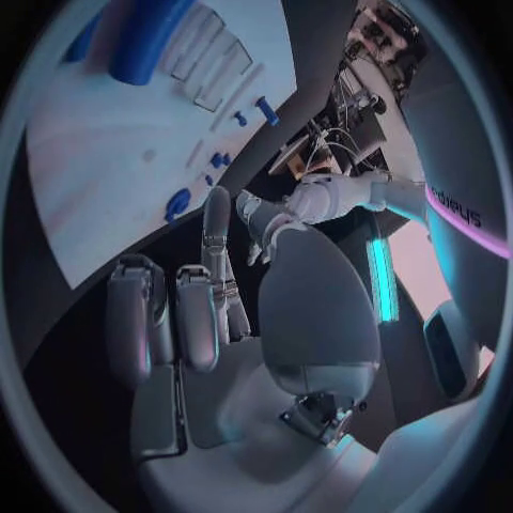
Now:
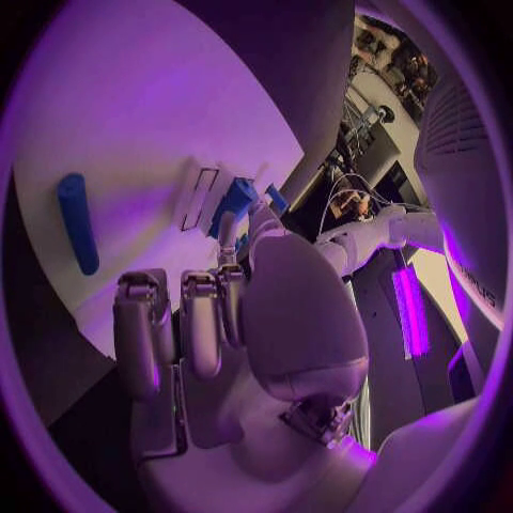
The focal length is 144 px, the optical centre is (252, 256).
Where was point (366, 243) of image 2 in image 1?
[348, 195]
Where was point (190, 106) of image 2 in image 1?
out of view
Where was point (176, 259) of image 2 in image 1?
[153, 132]
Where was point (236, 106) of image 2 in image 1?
out of view
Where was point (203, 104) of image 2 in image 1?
out of view
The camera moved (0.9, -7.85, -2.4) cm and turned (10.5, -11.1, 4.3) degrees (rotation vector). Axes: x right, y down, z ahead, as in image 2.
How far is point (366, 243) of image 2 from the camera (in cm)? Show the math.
Same point in image 1: (348, 195)
Lens distortion: too large to triangulate
Depth by eye ≈ 34.7 cm
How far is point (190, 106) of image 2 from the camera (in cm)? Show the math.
Same point in image 1: out of view, so can't triangulate
Depth by eye ≈ 6.3 cm
